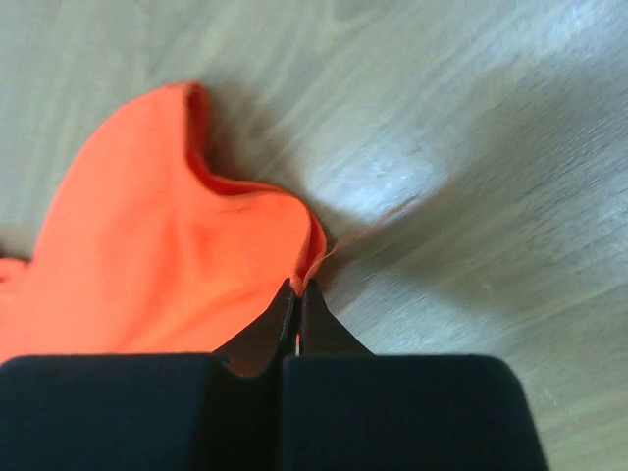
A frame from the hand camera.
> what depth is the point at [141, 215] at
Use millimeters.
192 millimeters
> closer one? the point at [279, 217] / the point at [485, 176]
the point at [485, 176]
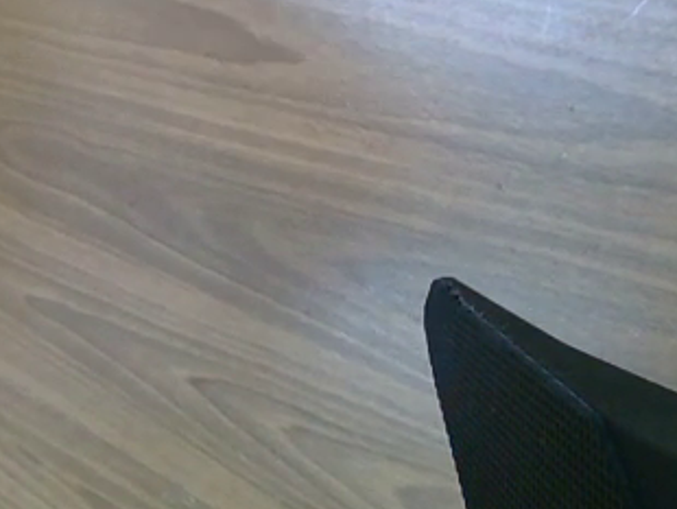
> what depth is the point at [221, 64] at
Use millimeters.
310 millimeters
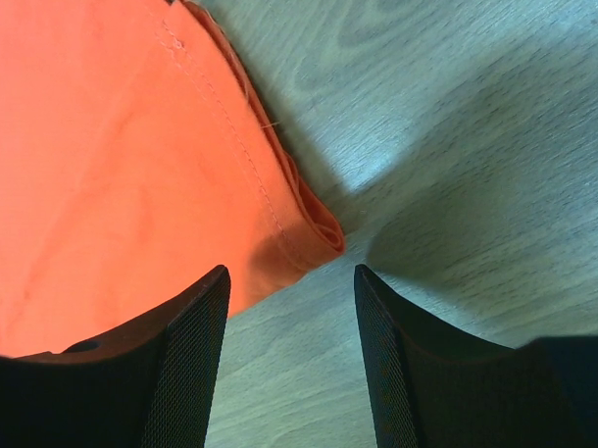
> what depth is the point at [201, 383] at
Use millimeters.
110 millimeters
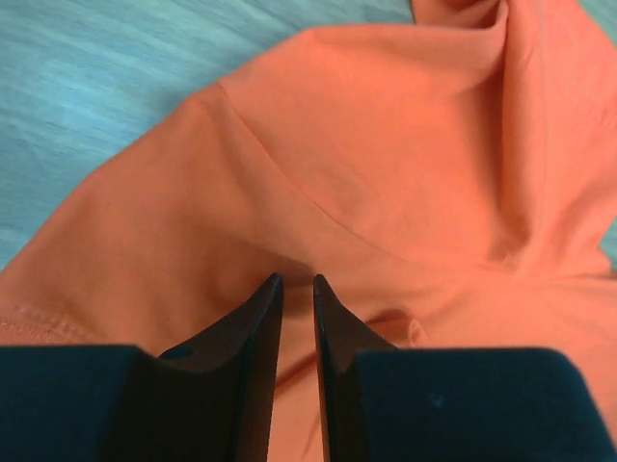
> what depth is the point at [62, 304] at
Use millimeters.
127 millimeters
